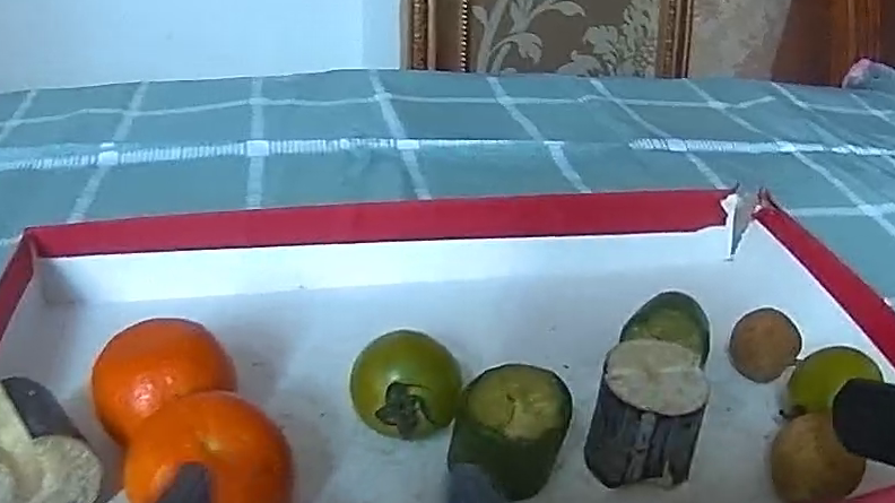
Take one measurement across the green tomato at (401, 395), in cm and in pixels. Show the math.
Physical span ~ 3.3 cm
Edge pixels: (391, 438), (418, 331)
Apparent span = sqrt((418 - 391)**2 + (438 - 331)**2) = 110 px
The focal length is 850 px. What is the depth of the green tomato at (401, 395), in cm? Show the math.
Depth = focal length * physical span / apparent span = 850 * 3.3 / 110 = 25.5 cm
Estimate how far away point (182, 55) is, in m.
0.87
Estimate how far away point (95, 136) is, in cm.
53.1
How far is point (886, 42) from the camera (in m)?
1.00
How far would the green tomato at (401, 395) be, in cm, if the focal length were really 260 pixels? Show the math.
Depth = focal length * physical span / apparent span = 260 * 3.3 / 110 = 7.8 cm
